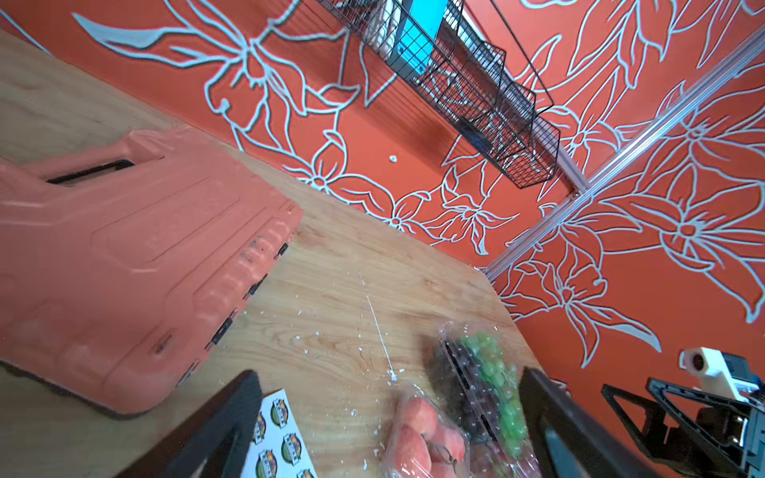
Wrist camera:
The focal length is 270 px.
Right now, the white sticker sheet seen at column 281, row 439 is 205 millimeters from the gripper tips.
Right now, the orange tool case seen at column 124, row 255 is 222 millimeters from the gripper tips.
